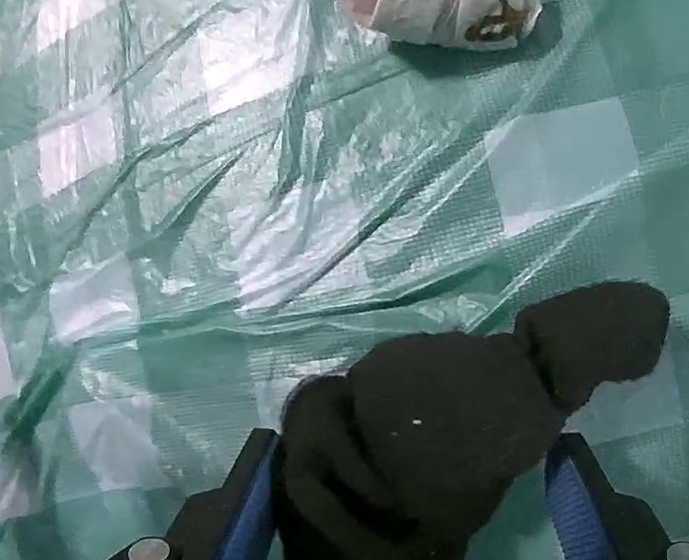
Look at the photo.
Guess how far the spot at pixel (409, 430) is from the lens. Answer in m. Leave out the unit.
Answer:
0.096
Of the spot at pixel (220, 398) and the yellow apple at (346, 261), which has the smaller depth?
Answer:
Yellow apple not found
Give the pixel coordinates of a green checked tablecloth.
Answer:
(619, 166)
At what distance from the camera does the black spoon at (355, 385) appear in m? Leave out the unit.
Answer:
Not in view
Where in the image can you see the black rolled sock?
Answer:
(434, 444)
